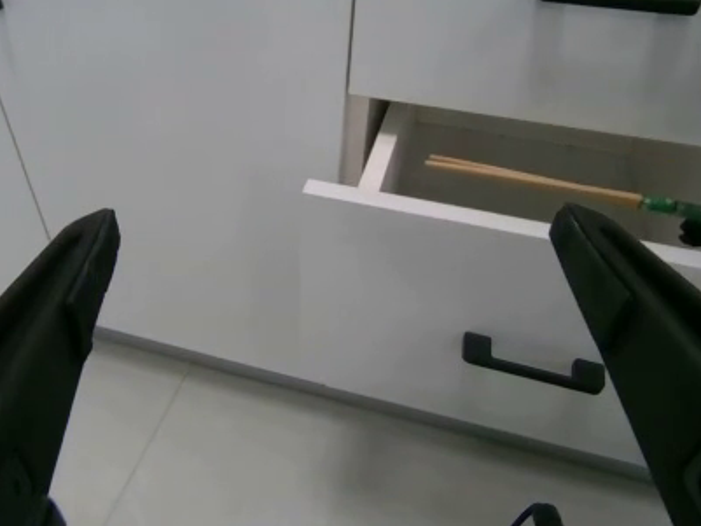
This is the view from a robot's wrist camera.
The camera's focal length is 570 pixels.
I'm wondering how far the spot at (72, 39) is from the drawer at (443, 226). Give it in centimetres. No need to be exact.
The distance is about 40 centimetres.
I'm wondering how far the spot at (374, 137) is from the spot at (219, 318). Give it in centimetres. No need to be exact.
The distance is about 32 centimetres.
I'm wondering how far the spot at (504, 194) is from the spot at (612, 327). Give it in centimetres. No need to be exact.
The distance is about 60 centimetres.
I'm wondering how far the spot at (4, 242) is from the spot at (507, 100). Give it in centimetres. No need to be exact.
The distance is about 65 centimetres.
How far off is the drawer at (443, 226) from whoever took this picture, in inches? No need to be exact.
Approximately 15 inches.
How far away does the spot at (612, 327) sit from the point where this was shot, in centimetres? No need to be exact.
The depth is 11 centimetres.
